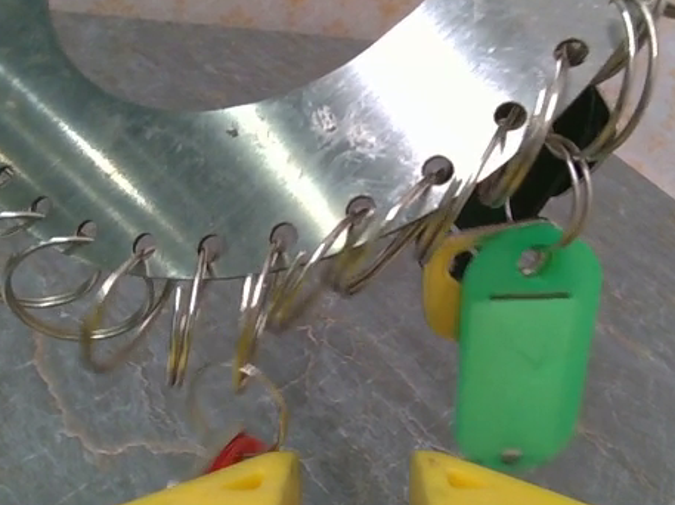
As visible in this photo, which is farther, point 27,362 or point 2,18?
point 27,362

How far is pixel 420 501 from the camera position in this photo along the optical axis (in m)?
0.08

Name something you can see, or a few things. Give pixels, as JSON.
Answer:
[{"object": "yellow tag", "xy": [440, 294]}, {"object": "red tag", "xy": [229, 448]}, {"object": "green key tag", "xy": [528, 341]}]

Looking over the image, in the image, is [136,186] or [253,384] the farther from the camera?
[253,384]

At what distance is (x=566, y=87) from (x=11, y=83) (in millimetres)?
95

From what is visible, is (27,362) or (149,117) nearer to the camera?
(149,117)

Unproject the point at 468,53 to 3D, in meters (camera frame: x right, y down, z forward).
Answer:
(0.018, -0.028, 0.080)

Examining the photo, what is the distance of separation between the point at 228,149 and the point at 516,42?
4.4 centimetres

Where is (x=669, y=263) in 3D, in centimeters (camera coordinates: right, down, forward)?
(28.2, 0.9, 47.8)

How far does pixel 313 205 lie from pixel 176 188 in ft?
0.07

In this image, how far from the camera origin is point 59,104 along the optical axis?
10.2 centimetres

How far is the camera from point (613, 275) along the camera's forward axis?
441mm

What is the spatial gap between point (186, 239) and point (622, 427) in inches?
12.23

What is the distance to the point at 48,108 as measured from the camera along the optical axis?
4.02 inches

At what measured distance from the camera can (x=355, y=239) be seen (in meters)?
0.08

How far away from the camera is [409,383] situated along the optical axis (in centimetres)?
30.6

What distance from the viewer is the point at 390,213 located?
7.8 centimetres

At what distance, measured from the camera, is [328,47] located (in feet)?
2.21
